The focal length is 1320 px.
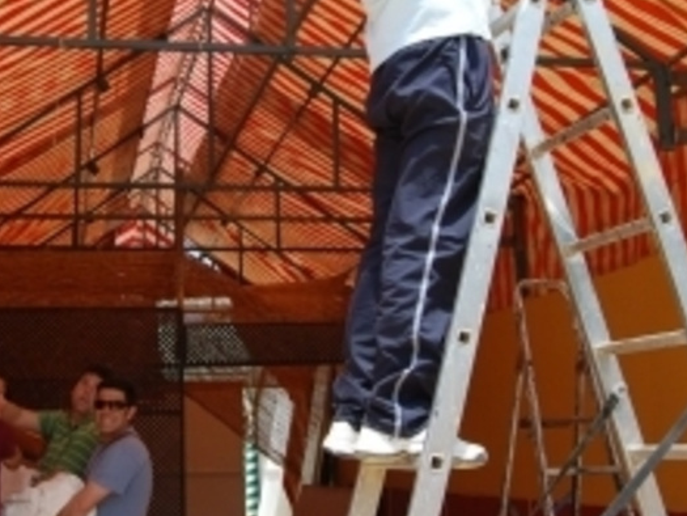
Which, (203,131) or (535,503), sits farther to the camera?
(203,131)

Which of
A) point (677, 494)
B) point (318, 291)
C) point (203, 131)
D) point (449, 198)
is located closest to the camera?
point (449, 198)

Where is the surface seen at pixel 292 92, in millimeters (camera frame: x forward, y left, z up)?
(9008, 348, 1133)

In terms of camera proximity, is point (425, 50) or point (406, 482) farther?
point (406, 482)

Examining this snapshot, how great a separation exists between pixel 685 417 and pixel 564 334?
16.6ft

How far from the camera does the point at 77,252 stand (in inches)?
347

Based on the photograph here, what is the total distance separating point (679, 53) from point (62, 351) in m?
4.16

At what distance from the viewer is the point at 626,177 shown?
7090 millimetres

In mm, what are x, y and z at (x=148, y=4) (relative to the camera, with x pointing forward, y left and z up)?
(7740, 1158, 1508)

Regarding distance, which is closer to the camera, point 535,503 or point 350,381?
point 350,381

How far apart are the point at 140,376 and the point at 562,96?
320cm

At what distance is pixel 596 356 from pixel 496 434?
19.2 feet

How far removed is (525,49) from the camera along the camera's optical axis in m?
2.55

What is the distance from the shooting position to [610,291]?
6.94 m

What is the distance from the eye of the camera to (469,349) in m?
2.31

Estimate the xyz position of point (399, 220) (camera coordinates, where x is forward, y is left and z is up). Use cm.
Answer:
(248, -10, 7)

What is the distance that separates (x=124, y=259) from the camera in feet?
29.4

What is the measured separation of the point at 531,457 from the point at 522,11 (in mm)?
5674

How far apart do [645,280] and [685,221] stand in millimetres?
484

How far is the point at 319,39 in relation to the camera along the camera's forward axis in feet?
25.4

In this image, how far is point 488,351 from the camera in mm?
8993

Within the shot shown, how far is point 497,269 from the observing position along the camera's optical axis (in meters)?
9.37

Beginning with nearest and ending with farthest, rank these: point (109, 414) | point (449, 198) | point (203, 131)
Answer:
point (449, 198)
point (109, 414)
point (203, 131)
